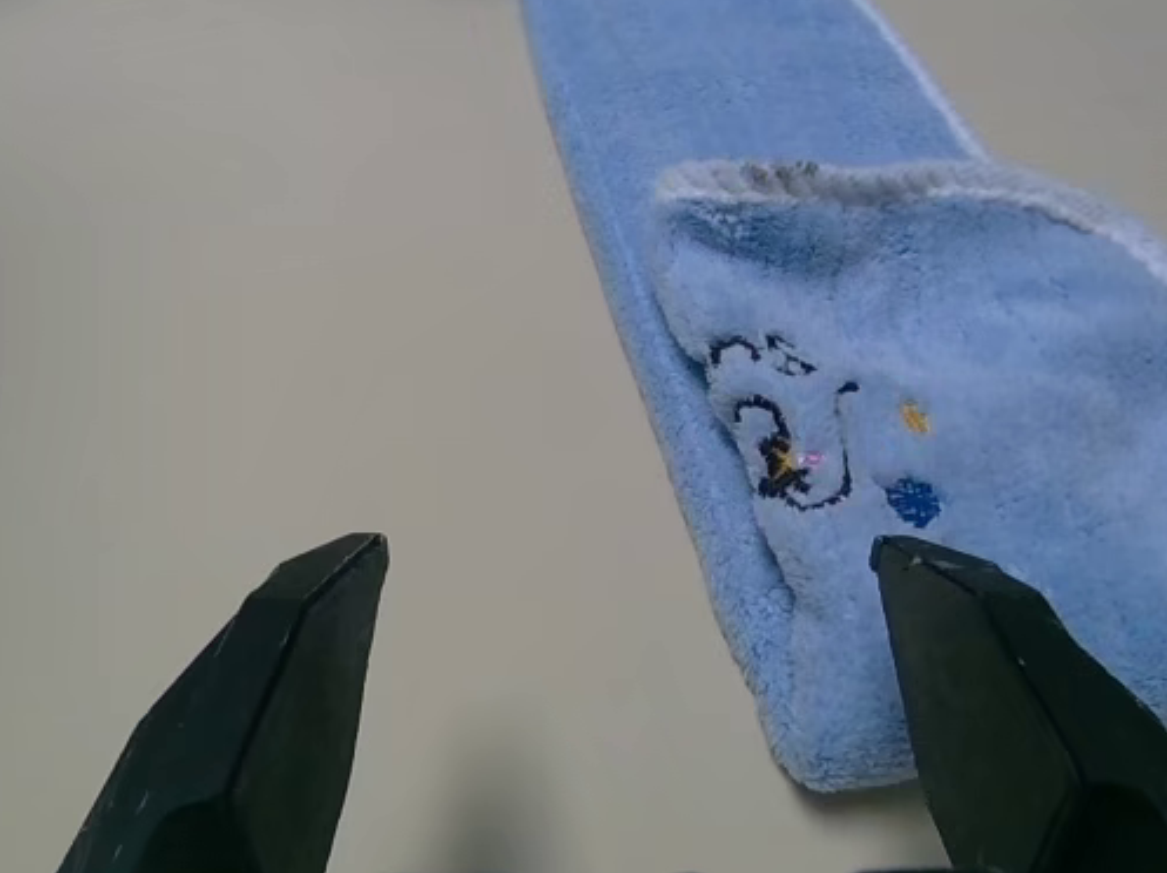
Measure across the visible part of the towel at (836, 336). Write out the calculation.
True size ~ 12.4 cm
Opposite edges: (645, 402), (1145, 230)
Size in pixels = sqrt((1145 - 645)**2 + (402 - 230)**2) = 529 px
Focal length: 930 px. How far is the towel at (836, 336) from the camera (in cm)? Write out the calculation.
Distance from the camera = focal length * true size / size in pixels = 930 * 12.4 / 529 = 21.8 cm
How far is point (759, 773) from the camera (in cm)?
16.2
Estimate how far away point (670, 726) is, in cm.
16.7
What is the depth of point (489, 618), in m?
0.18
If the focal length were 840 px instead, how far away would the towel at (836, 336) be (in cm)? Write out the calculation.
Distance from the camera = focal length * true size / size in pixels = 840 * 12.4 / 529 = 19.7 cm
